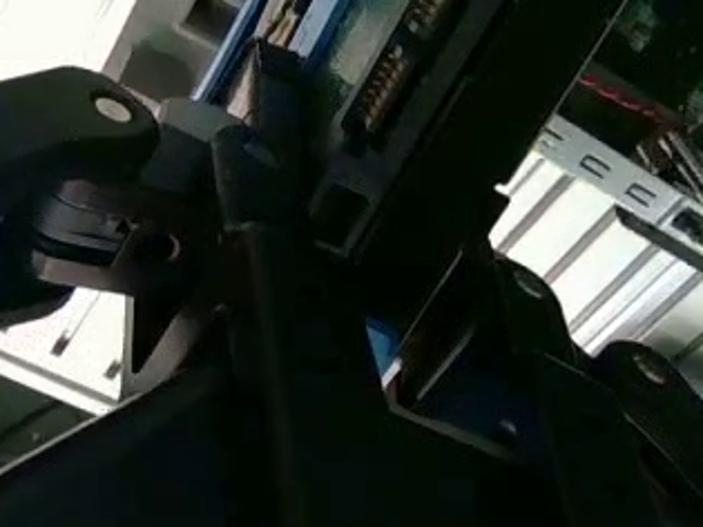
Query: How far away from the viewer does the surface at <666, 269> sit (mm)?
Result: 574 mm
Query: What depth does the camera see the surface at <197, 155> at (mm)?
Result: 116 mm
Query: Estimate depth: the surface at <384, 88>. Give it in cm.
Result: 12.0 cm
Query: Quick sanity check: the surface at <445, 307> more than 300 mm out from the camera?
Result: No
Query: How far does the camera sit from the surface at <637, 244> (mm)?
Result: 561 mm
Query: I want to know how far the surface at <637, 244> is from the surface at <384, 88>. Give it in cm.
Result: 47.3 cm
